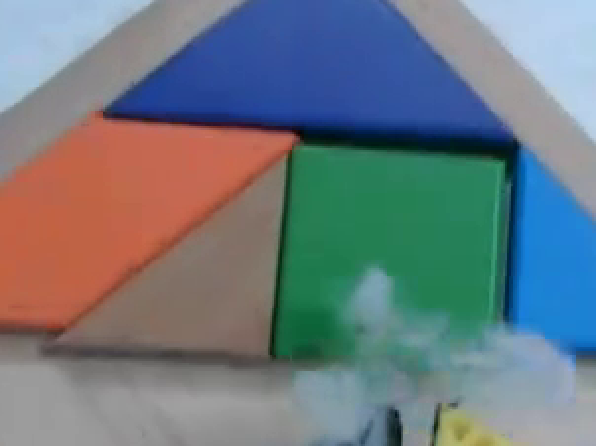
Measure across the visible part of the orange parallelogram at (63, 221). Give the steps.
Physical size ≈ 2.6 cm
Endpoints: (21, 166), (115, 288)
Size in pixels = √((115 − 21)² + (288 − 166)²) = 154 px
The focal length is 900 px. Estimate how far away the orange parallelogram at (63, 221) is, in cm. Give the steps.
Depth = focal length × physical size ÷ size in pixels = 900 × 2.6 ÷ 154 = 15.2 cm
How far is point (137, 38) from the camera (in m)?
0.15
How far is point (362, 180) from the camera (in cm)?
15.3
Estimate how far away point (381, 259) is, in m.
0.15
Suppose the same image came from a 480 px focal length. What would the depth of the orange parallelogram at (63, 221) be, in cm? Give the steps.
Depth = focal length × physical size ÷ size in pixels = 480 × 2.6 ÷ 154 = 8.1 cm
